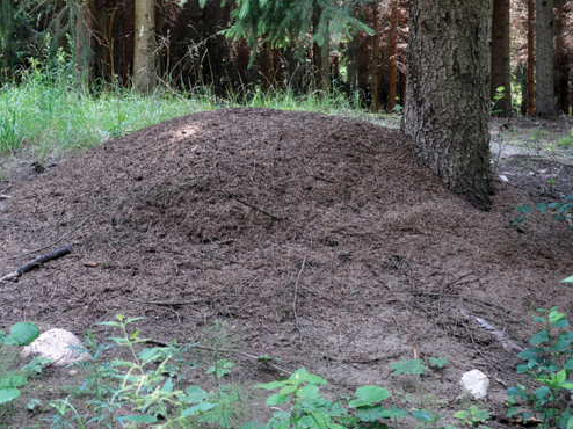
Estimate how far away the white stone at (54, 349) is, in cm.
220.3
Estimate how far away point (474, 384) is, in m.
2.062
